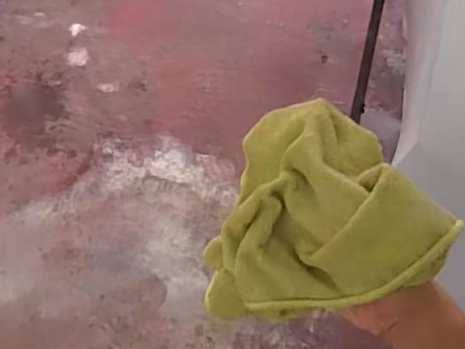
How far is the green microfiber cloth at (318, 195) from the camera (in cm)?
43.3
